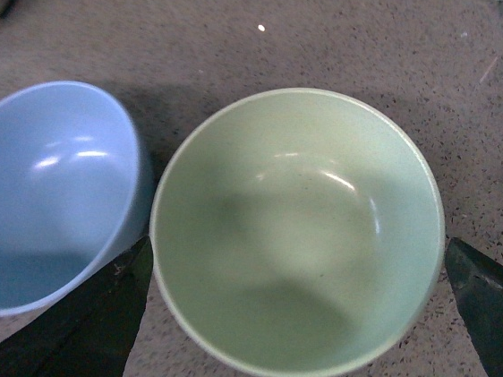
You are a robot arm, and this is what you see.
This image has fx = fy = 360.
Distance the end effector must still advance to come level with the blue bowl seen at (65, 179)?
approx. 13.6 centimetres
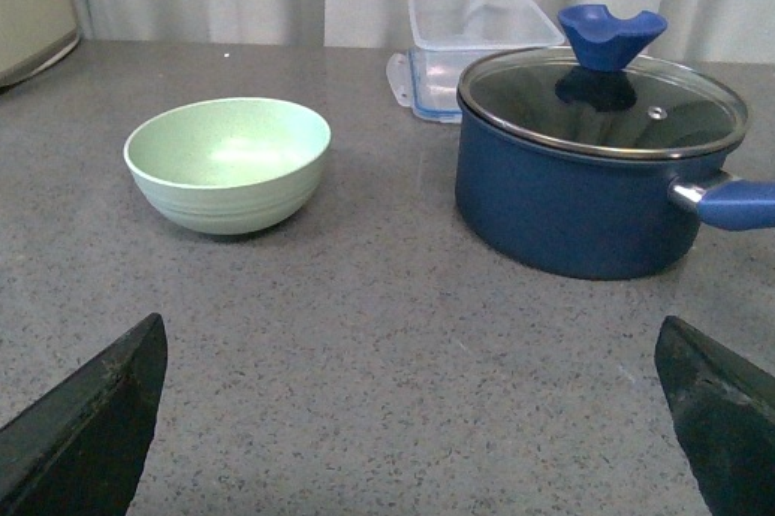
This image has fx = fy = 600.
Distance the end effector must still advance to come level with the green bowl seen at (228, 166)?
approx. 32.0 centimetres
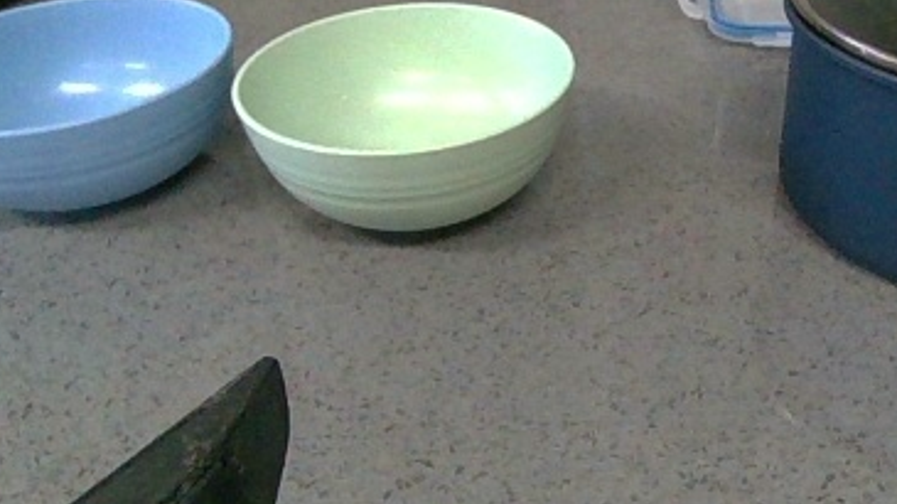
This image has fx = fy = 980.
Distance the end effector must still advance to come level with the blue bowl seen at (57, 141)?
approx. 23.1 centimetres
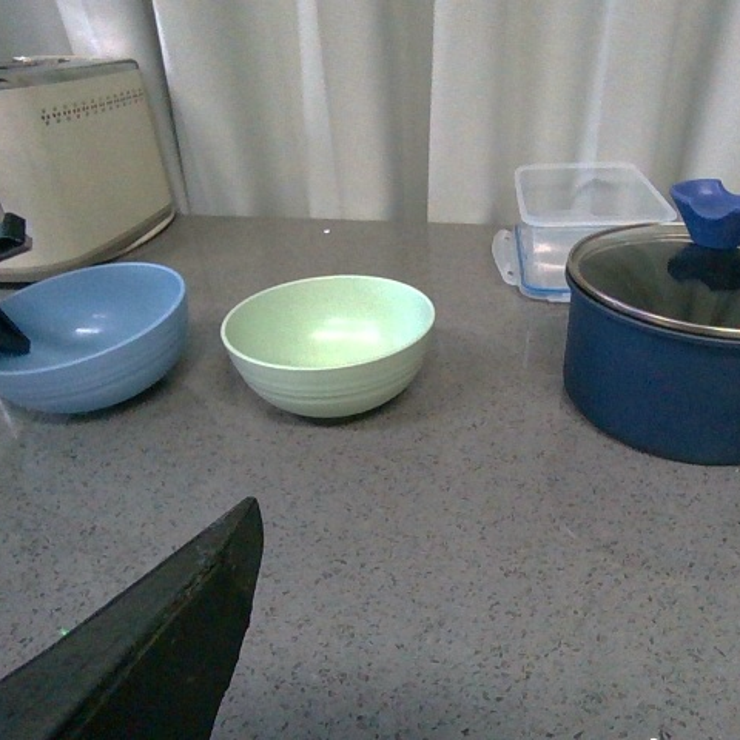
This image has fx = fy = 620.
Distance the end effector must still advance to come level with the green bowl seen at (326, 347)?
approx. 31.8 centimetres
